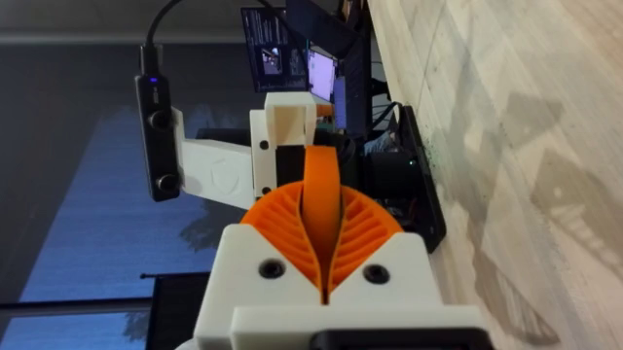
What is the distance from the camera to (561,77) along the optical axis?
214 mm

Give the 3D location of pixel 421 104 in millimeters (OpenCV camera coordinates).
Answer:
(134, -84, 455)

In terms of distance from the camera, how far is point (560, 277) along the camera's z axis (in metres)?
0.220

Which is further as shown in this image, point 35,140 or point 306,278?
point 35,140

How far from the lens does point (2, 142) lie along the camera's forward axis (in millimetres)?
2181

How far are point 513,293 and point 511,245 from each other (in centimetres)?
3.6

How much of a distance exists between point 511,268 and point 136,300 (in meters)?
1.992

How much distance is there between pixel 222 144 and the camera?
338 millimetres

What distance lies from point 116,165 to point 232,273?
239.6cm

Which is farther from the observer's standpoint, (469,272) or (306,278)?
(469,272)

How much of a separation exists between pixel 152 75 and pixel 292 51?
154.7cm

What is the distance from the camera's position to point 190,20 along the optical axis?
2.599 metres

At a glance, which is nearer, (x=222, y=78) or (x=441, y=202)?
(x=441, y=202)

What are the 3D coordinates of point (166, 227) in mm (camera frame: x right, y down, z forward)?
(-851, 333, 2036)

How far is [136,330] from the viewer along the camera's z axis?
179.0 cm

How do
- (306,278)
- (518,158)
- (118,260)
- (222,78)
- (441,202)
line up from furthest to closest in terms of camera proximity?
(222,78) > (118,260) > (441,202) > (518,158) > (306,278)

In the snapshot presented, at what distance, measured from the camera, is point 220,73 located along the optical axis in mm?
2666

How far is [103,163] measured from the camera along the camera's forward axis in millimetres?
2182

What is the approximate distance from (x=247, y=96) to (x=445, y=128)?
7.709 ft

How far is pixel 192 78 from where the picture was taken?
2.628m

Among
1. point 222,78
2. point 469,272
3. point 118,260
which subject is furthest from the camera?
point 222,78

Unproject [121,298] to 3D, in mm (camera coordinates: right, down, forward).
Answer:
(-1006, 669, 1837)

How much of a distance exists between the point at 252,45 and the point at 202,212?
1.001 meters
